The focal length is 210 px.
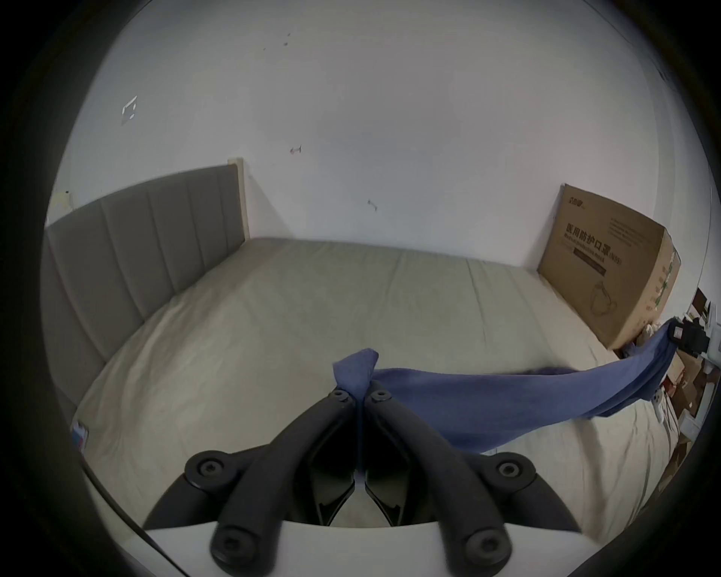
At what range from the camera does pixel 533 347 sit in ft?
1.381

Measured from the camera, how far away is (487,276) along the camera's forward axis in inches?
29.38

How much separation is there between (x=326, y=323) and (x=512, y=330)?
1.599 ft

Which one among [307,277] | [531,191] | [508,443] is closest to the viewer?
[508,443]

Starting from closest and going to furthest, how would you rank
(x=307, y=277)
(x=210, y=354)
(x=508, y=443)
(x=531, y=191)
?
(x=508, y=443), (x=210, y=354), (x=307, y=277), (x=531, y=191)

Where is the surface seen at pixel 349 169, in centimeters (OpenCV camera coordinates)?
(-4.5, -48.4, 77.1)

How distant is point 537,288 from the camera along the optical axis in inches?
27.91

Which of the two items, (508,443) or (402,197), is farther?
(402,197)

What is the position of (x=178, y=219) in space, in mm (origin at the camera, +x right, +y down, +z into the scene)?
(-561, -213, 471)

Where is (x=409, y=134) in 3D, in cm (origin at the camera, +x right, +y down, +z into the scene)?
(19.0, -60.2, 67.4)

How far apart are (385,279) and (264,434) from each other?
52.5 centimetres

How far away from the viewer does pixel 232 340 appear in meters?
0.387

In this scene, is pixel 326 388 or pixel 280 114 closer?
pixel 326 388

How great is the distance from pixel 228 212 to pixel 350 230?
1.741 ft

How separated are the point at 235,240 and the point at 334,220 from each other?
44.6 centimetres

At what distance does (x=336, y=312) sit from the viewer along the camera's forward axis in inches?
19.69

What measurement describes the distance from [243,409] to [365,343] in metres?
0.261

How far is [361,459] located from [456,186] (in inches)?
36.87

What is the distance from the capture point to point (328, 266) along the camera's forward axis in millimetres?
700

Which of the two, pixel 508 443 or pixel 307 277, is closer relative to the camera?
pixel 508 443

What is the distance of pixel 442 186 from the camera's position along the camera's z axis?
2.532 feet

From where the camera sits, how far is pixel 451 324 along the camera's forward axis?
489 millimetres

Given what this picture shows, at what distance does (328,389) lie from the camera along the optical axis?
32.5 centimetres
